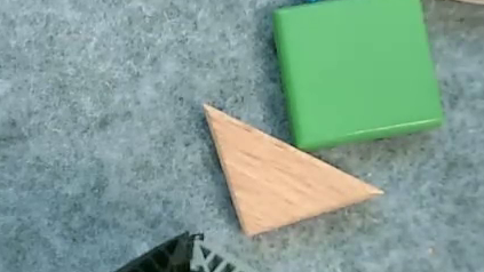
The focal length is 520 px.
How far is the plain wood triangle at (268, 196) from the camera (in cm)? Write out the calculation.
Actual span ≈ 2.4 cm
Endpoints: (250, 235), (293, 148)
Apparent span = √((293 − 250)² + (235 − 148)²) = 97 px
Distance from the camera = focal length × actual span / apparent span = 520 × 2.4 / 97 = 12.9 cm
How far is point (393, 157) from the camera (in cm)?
13.3
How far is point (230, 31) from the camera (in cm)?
13.7
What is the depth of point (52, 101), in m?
0.139
